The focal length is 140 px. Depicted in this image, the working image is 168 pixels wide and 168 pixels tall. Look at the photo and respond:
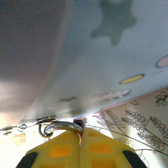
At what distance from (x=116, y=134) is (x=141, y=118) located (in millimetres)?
25

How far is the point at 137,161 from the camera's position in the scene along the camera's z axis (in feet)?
0.188

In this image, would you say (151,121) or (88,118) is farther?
(88,118)

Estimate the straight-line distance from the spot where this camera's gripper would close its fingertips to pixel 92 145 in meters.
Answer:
0.023

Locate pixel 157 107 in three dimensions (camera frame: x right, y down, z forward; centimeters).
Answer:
(3.5, 1.1, 6.7)

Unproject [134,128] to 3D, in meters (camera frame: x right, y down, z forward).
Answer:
(0.029, 0.025, 0.079)

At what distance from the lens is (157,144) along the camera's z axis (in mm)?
67

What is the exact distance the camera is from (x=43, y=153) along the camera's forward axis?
0.204 feet

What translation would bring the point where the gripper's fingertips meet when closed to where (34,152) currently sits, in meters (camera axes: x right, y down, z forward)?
(-0.020, -0.003, -0.030)

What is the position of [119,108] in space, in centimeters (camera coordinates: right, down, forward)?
(2.3, 1.6, 8.9)

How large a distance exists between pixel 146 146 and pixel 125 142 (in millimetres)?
15

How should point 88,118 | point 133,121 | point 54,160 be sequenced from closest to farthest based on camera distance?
point 54,160 → point 133,121 → point 88,118

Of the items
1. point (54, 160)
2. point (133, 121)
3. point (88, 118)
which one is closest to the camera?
point (54, 160)

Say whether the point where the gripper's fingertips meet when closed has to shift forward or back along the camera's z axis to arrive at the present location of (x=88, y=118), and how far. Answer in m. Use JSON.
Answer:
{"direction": "forward", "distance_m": 0.027}

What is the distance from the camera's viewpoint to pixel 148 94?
0.229 ft

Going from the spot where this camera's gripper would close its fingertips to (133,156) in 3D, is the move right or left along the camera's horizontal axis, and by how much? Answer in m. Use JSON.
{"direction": "right", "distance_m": 0.025}

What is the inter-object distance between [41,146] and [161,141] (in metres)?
0.058

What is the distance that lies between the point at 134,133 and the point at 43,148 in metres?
0.051

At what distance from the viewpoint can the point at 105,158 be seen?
6.0 centimetres

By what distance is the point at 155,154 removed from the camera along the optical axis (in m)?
0.068

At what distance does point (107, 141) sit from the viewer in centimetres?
7.3

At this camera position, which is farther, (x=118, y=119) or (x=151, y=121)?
(x=118, y=119)

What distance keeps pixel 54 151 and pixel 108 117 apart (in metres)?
0.044

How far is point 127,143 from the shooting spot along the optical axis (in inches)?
3.29

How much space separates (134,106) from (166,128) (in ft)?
0.063

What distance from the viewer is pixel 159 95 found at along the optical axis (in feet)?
0.217

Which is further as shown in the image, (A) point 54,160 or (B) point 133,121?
(B) point 133,121
